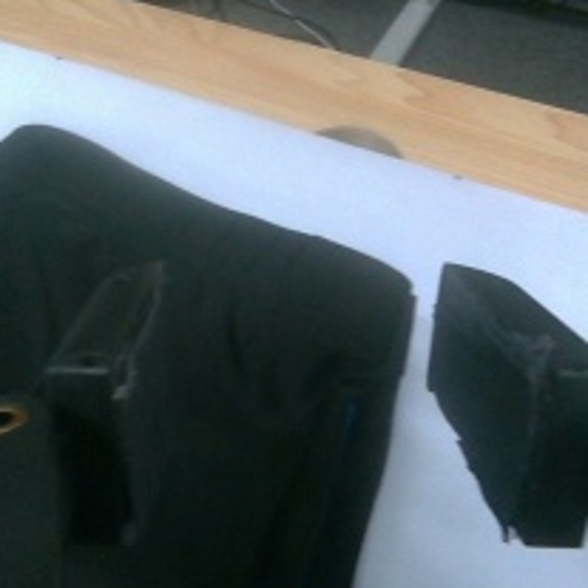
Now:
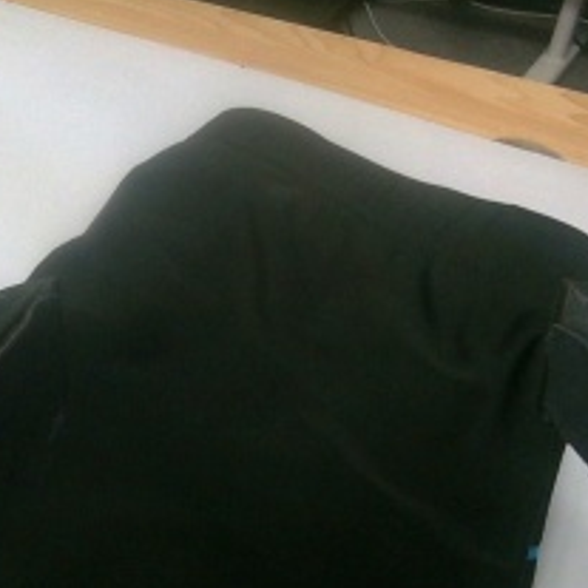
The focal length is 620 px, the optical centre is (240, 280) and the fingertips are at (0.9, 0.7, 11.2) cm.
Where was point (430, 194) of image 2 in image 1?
[235, 224]
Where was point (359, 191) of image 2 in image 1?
[159, 224]
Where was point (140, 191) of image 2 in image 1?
out of view
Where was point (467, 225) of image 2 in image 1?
[272, 259]
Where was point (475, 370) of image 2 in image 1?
[285, 418]
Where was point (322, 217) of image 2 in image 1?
[118, 257]
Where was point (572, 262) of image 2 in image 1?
[375, 296]
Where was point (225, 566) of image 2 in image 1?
out of view
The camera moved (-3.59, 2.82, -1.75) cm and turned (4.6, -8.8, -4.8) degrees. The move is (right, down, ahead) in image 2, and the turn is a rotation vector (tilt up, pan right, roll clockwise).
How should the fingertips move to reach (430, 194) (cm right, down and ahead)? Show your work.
Match in image 1: (235, 224)
Lens distortion: small
With the camera's turn undone = (235, 224) rotated by (-4.6, 8.8, 4.8) degrees = (333, 277)
Shift in x = 333 − 430 = -97 px
Pixels from centre = 333 − 240 = 93 px
Depth = (focal length × move right − pixels from centre × move ahead) / shift = (620 × (-3.59) − 93 × (-1.75)) / (-97) = (-2225.8 − (-162.75)) / (-97) = -2063.05 / (-97) = 21.3 cm
Right of the camera = (x − centre x) × depth / focal length = (430 − 240) × 21.3 / 620 = 6.5 cm
Down from the camera = (y − centre y) × depth / focal length = (194 − 280) × 21.3 / 620 = -3.0 cm
Offset = (right, down, depth) − fingertips = (6.5, -3.0, 21.3) − (0.9, 0.7, 11.2) = (5.6, -3.7, 10.1) cm
Is that point where the fingertips would close? no
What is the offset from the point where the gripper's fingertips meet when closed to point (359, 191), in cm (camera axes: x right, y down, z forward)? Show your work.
Match in image 1: (159, 224)
Lens distortion: small
With the camera's turn undone = (159, 224) rotated by (-4.6, 8.8, 4.8) degrees = (258, 272)
Shift in x = 258 − 359 = -101 px
Pixels from centre = 258 − 240 = 18 px
Depth = (focal length × move right − pixels from centre × move ahead) / shift = (620 × (-3.59) − 18 × (-1.75)) / (-101) = (-2225.8 − (-31.5)) / (-101) = -2194.3 / (-101) = 21.7 cm
Right of the camera = (x − centre x) × depth / focal length = (359 − 240) × 21.7 / 620 = 4.2 cm
Down from the camera = (y − centre y) × depth / focal length = (191 − 280) × 21.7 / 620 = -3.1 cm
Offset = (right, down, depth) − fingertips = (4.2, -3.1, 21.7) − (0.9, 0.7, 11.2) = (3.3, -3.8, 10.5) cm
Is that point where the fingertips would close? no
